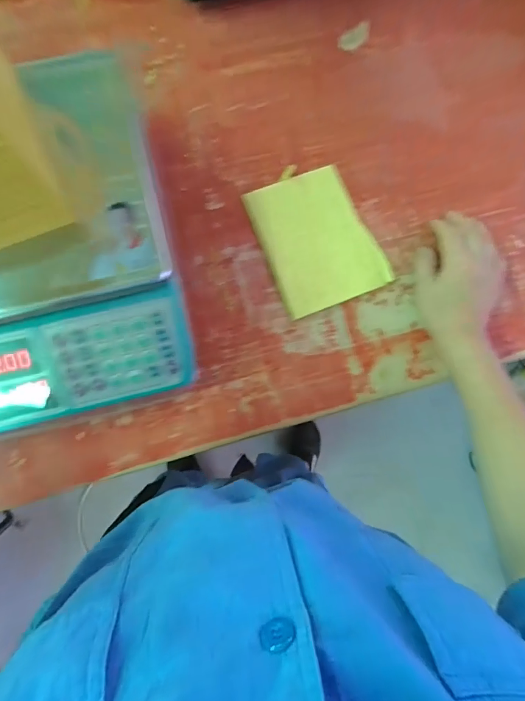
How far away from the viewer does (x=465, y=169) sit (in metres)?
0.454

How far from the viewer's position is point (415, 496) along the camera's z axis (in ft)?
3.823

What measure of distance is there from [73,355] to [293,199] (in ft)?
0.955

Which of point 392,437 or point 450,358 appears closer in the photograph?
point 450,358

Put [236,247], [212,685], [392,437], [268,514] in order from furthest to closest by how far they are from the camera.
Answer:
1. [392,437]
2. [236,247]
3. [268,514]
4. [212,685]

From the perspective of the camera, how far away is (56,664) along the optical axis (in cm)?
17.0

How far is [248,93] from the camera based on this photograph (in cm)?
46.2

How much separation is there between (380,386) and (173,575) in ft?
0.974

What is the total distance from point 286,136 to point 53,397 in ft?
1.282

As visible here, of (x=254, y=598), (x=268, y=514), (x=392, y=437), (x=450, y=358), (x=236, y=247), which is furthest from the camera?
(x=392, y=437)

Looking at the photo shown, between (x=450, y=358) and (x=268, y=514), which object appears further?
(x=450, y=358)

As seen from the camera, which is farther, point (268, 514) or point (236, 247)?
point (236, 247)

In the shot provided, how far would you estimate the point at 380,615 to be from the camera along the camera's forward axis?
19.5 cm

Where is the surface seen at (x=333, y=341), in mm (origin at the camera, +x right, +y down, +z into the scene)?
(80, -11, 430)

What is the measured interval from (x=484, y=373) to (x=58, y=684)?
390 millimetres

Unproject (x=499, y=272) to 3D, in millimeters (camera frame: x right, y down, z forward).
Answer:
(267, -87, 428)

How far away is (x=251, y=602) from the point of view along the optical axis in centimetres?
19.1

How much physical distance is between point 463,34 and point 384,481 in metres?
1.112

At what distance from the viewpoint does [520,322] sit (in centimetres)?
44.0

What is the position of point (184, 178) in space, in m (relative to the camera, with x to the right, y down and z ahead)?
(-0.091, -0.201, 0.443)

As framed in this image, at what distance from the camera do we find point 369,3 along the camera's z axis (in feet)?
1.602

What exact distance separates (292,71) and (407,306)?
32.0 centimetres

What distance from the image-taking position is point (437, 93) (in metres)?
0.475
